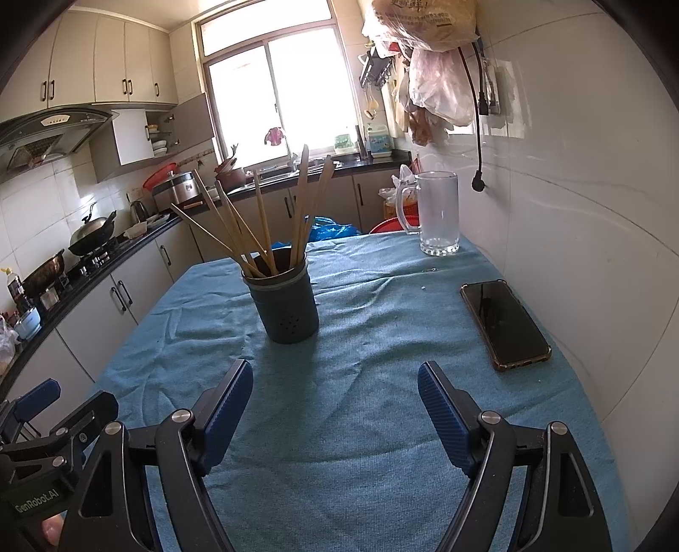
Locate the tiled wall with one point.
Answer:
[573,212]

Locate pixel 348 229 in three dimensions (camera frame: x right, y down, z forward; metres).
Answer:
(0.044, -0.205, 0.827)

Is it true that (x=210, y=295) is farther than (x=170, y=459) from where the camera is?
Yes

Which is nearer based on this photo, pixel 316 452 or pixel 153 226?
pixel 316 452

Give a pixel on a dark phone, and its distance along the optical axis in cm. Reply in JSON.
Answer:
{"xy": [505, 325], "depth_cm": 26.9}

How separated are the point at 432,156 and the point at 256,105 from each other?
5.084ft

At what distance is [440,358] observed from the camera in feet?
0.87

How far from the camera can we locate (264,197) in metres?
1.41

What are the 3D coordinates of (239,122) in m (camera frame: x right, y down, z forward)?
(-0.770, -1.382, 1.677)

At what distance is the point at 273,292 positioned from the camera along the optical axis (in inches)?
11.31

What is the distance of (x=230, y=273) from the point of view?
557mm

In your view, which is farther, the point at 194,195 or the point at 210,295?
the point at 194,195

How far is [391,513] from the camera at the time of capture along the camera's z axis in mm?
141

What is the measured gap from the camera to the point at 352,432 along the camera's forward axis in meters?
0.21

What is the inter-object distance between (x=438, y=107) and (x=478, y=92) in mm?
122

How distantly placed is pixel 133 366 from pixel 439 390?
454mm

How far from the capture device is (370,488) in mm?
163

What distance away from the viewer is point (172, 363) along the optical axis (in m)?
0.33

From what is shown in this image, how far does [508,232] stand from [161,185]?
1833 millimetres

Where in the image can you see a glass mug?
(437, 212)
